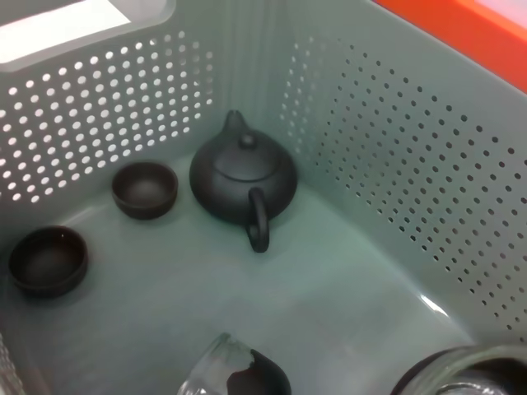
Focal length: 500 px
Would you mind estimating how wide the dark round teapot is? about 7.8 centimetres
